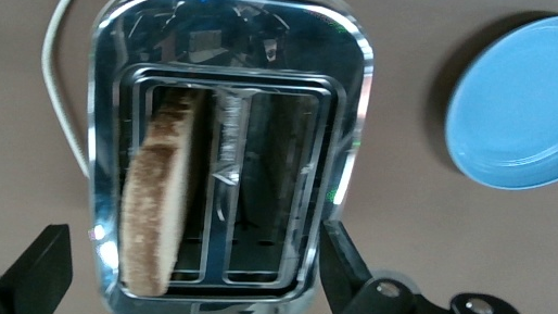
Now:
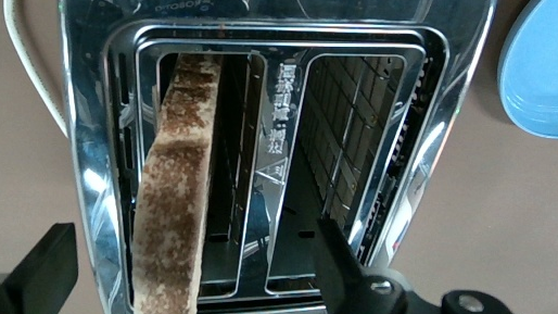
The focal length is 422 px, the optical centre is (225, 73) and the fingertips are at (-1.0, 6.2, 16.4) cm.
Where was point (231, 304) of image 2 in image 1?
[198, 290]
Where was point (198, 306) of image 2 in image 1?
[171, 285]
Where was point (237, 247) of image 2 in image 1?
[203, 240]
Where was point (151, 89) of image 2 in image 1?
[145, 110]
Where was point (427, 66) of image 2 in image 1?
[329, 103]
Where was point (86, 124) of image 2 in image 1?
[100, 132]
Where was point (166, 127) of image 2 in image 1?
[152, 135]
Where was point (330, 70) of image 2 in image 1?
[279, 108]
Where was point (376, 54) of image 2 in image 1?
[295, 93]
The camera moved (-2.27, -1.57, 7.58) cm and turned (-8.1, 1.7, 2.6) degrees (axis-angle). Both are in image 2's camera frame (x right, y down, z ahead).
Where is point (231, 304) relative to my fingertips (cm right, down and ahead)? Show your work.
In image 1: (198, 290)
Lens distortion: small
Without the rotation = (198, 290) rotated by (8.1, -1.7, -2.6) degrees = (195, 221)
Shift in y = 221 - 304 = -83 px
Pixels from centre = 221 - 73 = 148 px
Depth = (focal length * move down - pixels from centre * move ahead) / shift = (422 * (-1.57) - 148 * 7.58) / (-83) = (-662.54 - 1121.84) / (-83) = -1784.38 / (-83) = 21.5 cm
Right of the camera = (x - centre x) * depth / focal length = (231 - 225) * 21.5 / 422 = 0.3 cm
Down from the camera = (y - centre y) * depth / focal length = (304 - 73) * 21.5 / 422 = 11.8 cm
Offset = (right, down, depth) - fingertips = (0.3, 11.8, 21.5) - (-1.0, 6.2, 16.4) = (1.3, 5.6, 5.1) cm
Would closing now pinch that exact spot? no
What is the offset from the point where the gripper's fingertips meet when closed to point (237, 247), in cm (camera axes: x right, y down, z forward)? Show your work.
In image 1: (203, 240)
Lens distortion: small
Without the rotation = (203, 240) rotated by (8.1, -1.7, -2.6) degrees = (198, 176)
Shift in y = 176 - 247 = -71 px
Pixels from centre = 176 - 73 = 103 px
Depth = (focal length * move down - pixels from centre * move ahead) / shift = (422 * (-1.57) - 103 * 7.58) / (-71) = (-662.54 - 780.74) / (-71) = -1443.28 / (-71) = 20.3 cm
Right of the camera = (x - centre x) * depth / focal length = (237 - 225) * 20.3 / 422 = 0.6 cm
Down from the camera = (y - centre y) * depth / focal length = (247 - 73) * 20.3 / 422 = 8.4 cm
Offset = (right, down, depth) - fingertips = (0.6, 8.4, 20.3) - (-1.0, 6.2, 16.4) = (1.6, 2.2, 3.9) cm
Would closing now pinch that exact spot? no
